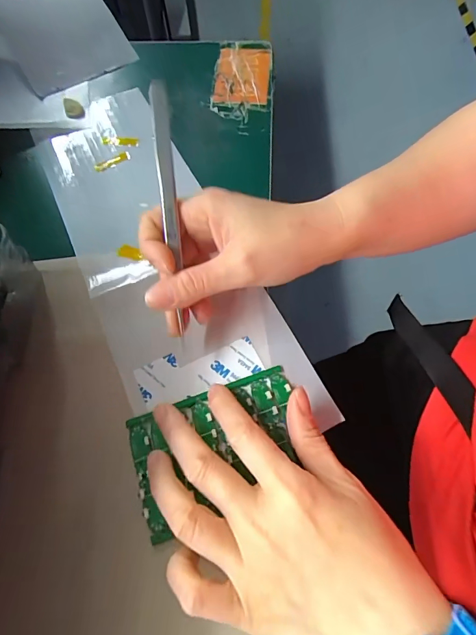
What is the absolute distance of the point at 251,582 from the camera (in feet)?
0.580

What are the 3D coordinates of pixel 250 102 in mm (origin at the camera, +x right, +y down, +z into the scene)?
(12, -209, 365)

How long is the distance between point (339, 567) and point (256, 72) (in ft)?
1.369

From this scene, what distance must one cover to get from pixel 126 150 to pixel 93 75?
0.128 metres

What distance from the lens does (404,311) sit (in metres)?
0.435

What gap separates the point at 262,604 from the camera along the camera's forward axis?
175 mm

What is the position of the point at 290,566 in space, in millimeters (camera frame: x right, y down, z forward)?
(23, 107, 174)

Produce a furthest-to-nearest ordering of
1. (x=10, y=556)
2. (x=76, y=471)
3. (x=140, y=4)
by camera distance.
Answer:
(x=140, y=4)
(x=76, y=471)
(x=10, y=556)

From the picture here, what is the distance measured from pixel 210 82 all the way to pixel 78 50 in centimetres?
14.8

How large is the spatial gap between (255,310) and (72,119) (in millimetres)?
266

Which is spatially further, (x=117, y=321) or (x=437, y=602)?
(x=117, y=321)

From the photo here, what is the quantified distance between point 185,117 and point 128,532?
34.5 cm

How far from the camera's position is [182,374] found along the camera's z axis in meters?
0.253

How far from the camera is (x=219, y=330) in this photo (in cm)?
26.9

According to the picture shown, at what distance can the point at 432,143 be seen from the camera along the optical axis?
0.899ft

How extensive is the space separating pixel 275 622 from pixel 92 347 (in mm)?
188

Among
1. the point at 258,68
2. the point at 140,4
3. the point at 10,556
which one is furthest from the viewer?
the point at 140,4

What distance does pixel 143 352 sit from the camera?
258mm

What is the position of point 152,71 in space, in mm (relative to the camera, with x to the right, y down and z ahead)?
(-87, -250, 380)

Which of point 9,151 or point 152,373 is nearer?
point 152,373

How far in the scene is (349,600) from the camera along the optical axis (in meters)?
0.166

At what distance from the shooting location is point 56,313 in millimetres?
276
